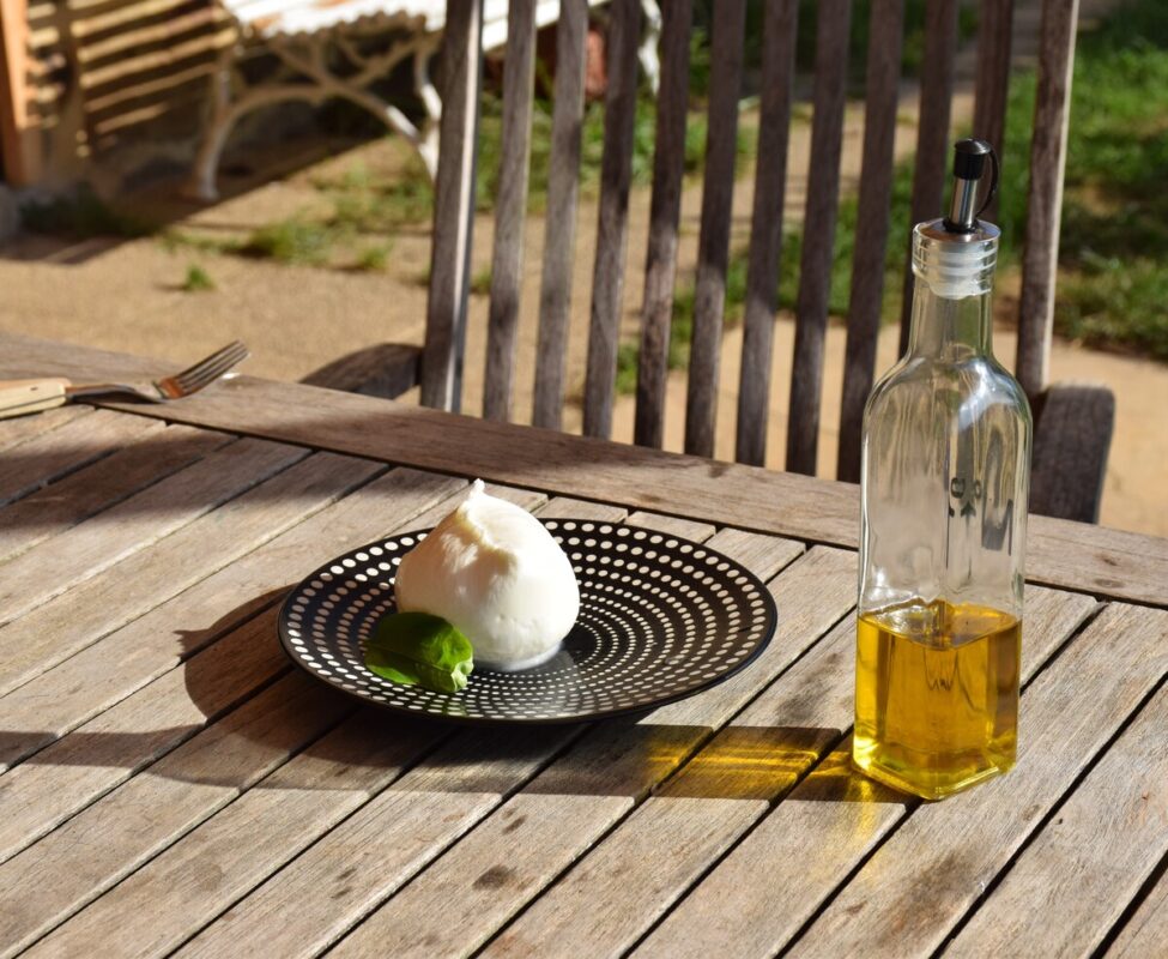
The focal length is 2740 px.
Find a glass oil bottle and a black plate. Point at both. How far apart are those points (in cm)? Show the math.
Glass oil bottle: pixel (944, 524), depth ~ 119.8 cm
Black plate: pixel (603, 656), depth ~ 131.1 cm
Gap in the image plane ~ 16.2 cm
Depth gap = 131.1 - 119.8 = 11.3 cm
Straight-line distance = sqrt(gap in the image plane**2 + depth gap**2) = sqrt(16.2**2 + 11.3**2) = 19.8 cm
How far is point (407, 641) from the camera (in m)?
1.263
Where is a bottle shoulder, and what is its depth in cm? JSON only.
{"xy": [949, 383], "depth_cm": 118.0}
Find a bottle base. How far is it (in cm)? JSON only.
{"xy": [934, 782], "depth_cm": 120.3}
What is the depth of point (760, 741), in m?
1.256
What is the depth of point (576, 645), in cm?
132.3
